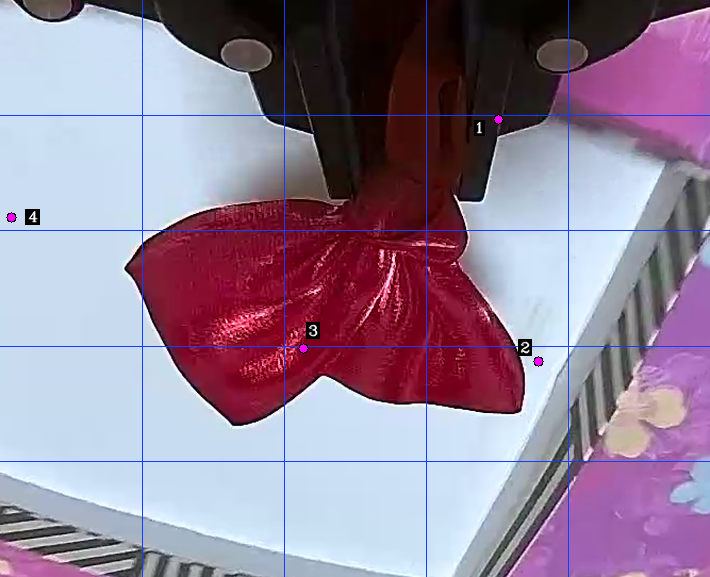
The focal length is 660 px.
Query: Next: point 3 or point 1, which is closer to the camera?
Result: point 1
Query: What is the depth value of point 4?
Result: 20.9 centimetres
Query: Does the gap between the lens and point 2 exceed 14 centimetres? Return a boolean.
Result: true
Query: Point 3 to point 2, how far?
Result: 11.6 centimetres
